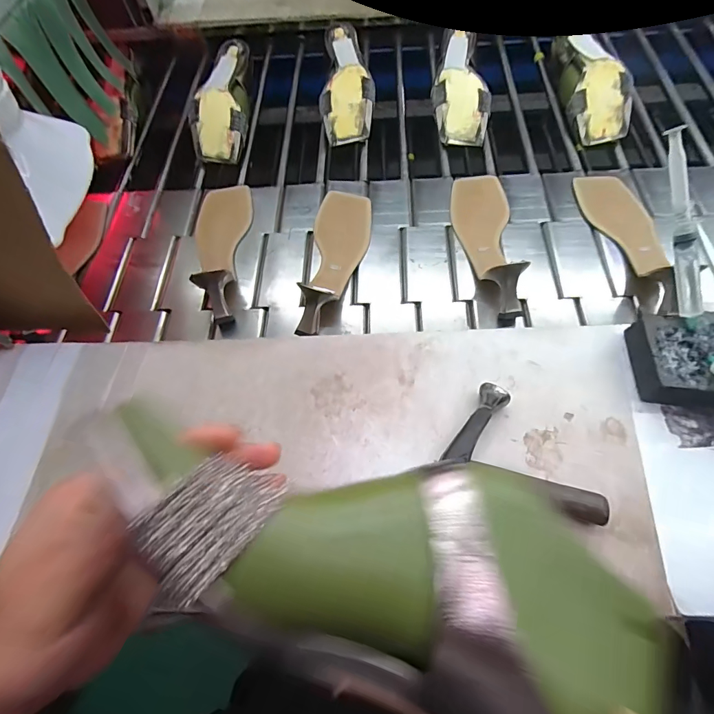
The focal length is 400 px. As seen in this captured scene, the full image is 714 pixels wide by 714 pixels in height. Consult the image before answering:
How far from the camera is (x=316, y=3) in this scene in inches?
29.99

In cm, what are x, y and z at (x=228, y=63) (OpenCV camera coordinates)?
(-21.0, -48.0, 65.3)

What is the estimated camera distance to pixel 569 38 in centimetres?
63.6

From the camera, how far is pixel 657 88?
69.5 centimetres

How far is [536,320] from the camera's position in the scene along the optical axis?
0.475 metres

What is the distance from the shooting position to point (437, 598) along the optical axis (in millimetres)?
143

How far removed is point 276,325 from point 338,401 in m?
0.158

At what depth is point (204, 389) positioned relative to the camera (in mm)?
400

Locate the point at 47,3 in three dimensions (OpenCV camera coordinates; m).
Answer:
(-0.392, -0.448, 0.506)

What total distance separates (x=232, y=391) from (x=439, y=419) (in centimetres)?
20.5

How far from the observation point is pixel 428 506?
0.523 ft

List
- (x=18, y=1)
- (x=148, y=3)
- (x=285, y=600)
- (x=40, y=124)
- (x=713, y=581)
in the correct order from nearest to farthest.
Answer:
(x=285, y=600) → (x=713, y=581) → (x=40, y=124) → (x=18, y=1) → (x=148, y=3)

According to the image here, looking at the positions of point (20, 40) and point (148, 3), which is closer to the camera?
point (20, 40)

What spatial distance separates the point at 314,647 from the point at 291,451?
0.779 ft

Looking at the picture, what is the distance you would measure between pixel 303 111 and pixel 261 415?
2.695ft

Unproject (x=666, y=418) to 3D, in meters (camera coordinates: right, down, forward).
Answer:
(0.280, 0.056, 0.361)

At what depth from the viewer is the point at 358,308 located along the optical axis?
502mm

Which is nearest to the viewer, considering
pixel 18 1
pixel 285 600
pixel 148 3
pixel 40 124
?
pixel 285 600

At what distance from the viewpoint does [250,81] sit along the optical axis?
675 mm

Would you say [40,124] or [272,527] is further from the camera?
[40,124]

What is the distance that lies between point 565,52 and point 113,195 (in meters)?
0.753

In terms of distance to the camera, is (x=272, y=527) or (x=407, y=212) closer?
(x=272, y=527)

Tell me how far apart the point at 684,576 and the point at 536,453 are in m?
0.132
